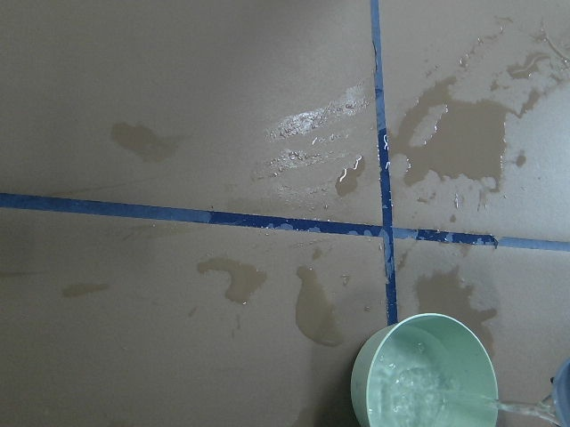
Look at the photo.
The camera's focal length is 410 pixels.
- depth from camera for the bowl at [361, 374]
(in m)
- About 0.306 m.
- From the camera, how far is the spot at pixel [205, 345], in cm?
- About 30.1 cm from the camera.
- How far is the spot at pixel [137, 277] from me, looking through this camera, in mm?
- Maybe 295 mm.
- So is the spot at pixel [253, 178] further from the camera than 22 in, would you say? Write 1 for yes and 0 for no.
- 0
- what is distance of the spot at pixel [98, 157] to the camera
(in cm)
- The spot at pixel [98, 157] sits about 30.3 cm away.
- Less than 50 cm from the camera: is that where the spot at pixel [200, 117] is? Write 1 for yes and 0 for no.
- 1
